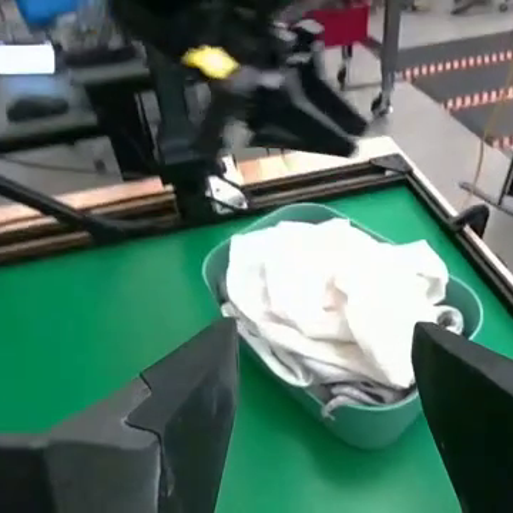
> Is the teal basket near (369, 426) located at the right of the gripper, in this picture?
yes
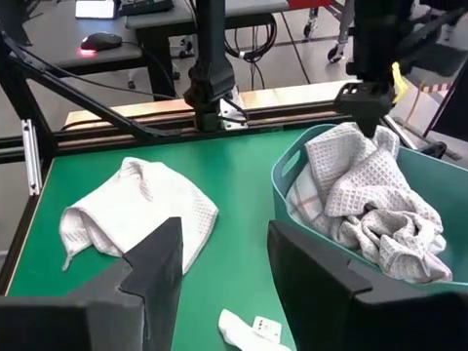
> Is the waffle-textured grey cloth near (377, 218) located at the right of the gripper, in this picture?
yes
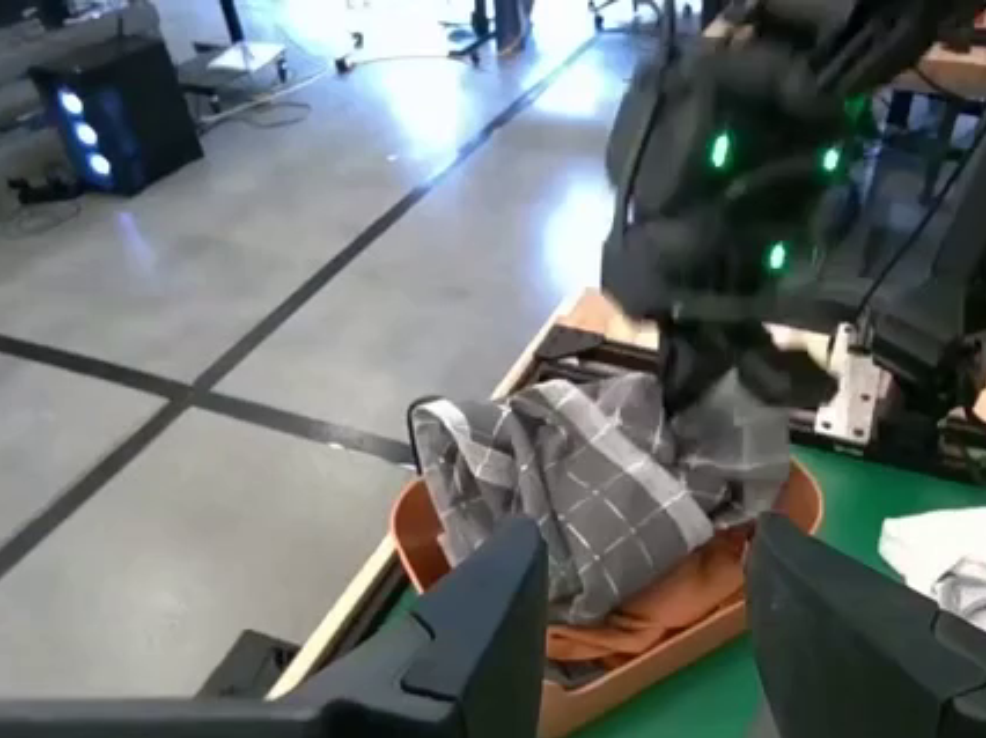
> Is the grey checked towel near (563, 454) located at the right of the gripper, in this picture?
no
